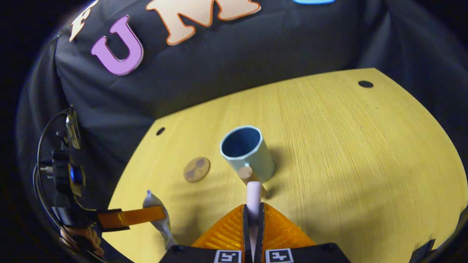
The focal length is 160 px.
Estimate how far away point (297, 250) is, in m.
0.063
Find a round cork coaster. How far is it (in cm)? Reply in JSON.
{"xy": [197, 168], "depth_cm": 38.4}
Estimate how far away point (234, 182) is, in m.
0.320
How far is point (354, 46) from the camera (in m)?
0.422
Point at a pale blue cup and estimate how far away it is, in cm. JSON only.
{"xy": [243, 146], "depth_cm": 31.1}
